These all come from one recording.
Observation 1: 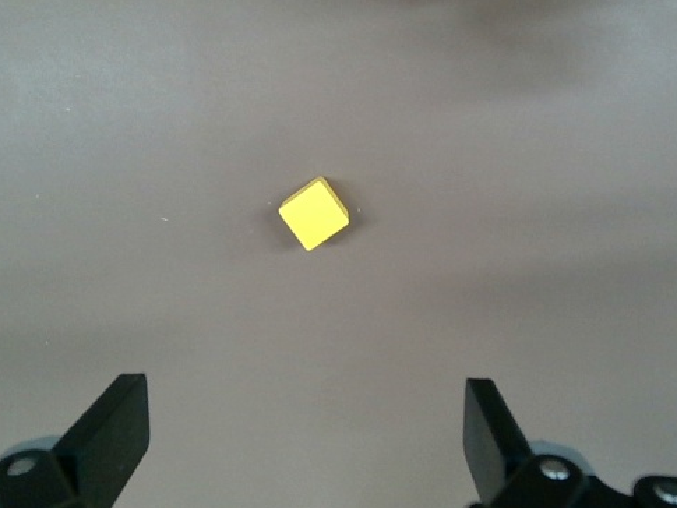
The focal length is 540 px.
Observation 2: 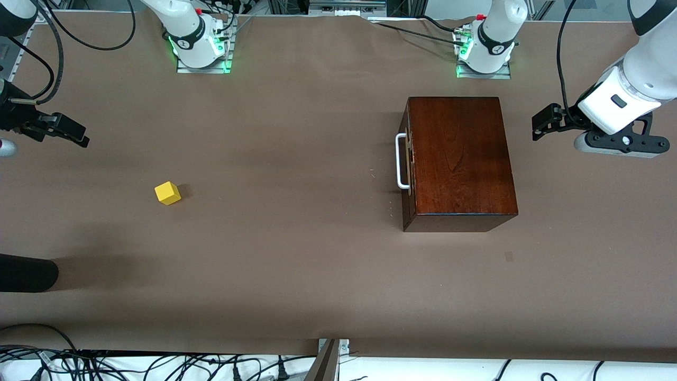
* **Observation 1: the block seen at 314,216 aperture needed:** 5 cm.
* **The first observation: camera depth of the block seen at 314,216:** 51 cm.
